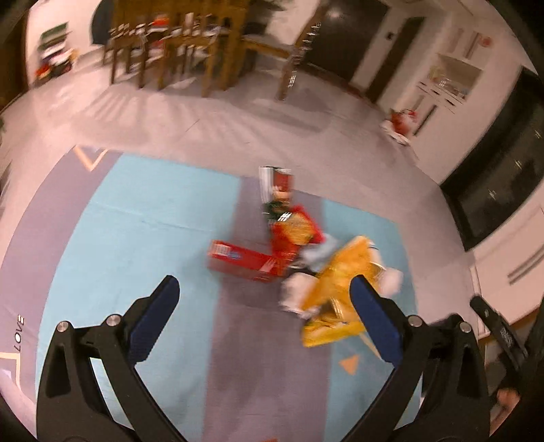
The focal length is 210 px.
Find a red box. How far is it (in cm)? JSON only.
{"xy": [227, 258], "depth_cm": 22.9}
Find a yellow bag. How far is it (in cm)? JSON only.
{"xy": [335, 324], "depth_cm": 22.9}
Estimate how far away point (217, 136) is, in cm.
95.9
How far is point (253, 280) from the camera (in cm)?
27.7
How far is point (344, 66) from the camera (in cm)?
312.9
